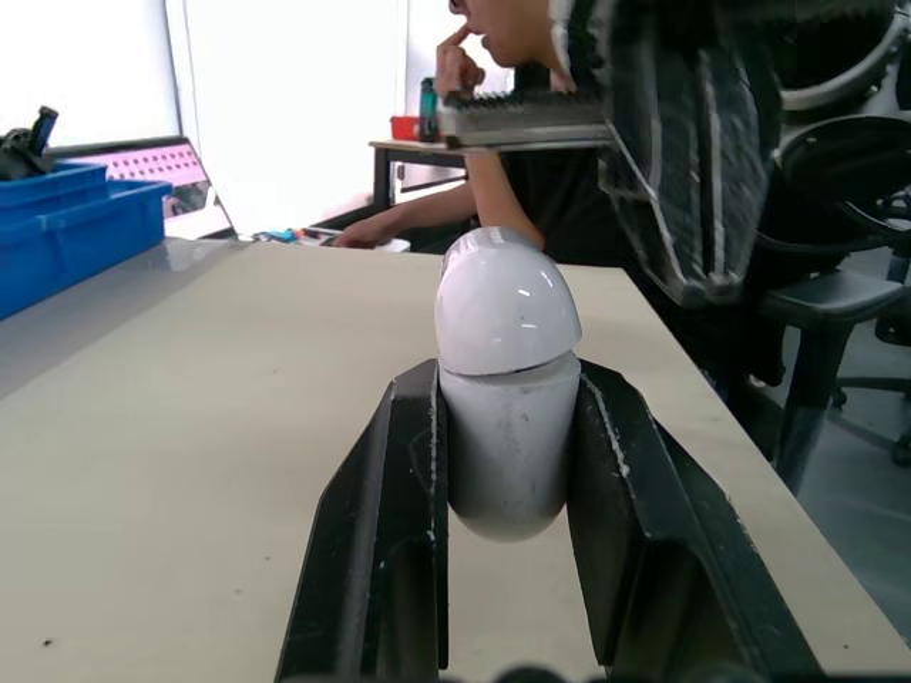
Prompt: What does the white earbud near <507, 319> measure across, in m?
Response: approx. 0.019 metres

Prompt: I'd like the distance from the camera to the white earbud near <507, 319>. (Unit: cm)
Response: approx. 7.6 centimetres

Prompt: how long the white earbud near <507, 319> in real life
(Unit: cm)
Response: approx. 4.6 centimetres

